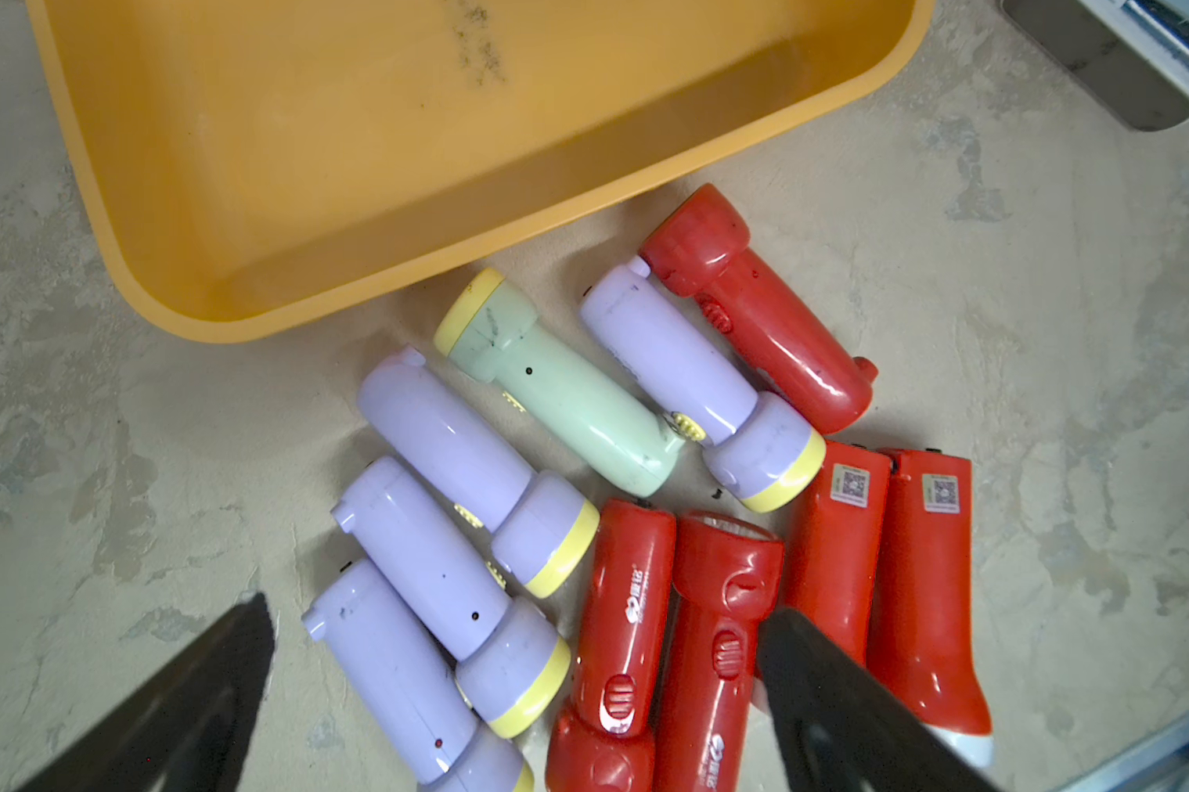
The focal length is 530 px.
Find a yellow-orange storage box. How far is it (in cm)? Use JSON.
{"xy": [444, 89], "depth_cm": 27.9}
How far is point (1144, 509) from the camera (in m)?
0.26
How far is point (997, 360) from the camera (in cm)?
26.6
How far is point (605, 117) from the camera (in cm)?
27.6
